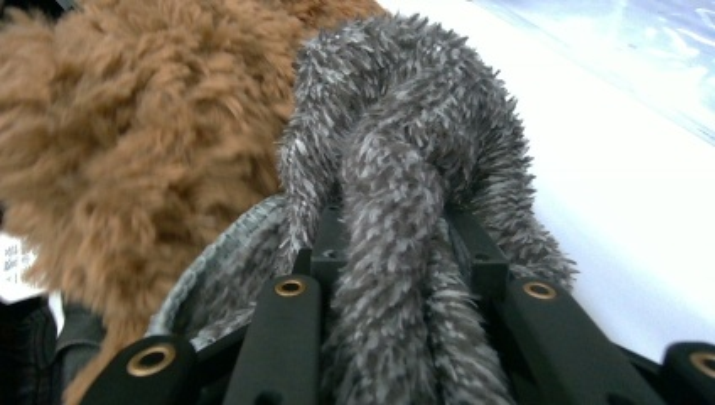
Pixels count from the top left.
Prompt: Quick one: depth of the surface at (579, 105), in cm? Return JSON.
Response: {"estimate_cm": 19.9}

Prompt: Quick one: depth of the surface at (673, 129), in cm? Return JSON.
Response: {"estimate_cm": 17.6}

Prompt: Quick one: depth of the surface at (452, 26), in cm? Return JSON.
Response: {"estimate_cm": 26.9}

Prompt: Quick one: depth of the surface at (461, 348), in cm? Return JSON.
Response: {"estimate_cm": 6.3}

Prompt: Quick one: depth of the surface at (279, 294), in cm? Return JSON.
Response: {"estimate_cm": 7.0}

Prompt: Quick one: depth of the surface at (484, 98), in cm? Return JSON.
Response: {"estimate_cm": 10.5}

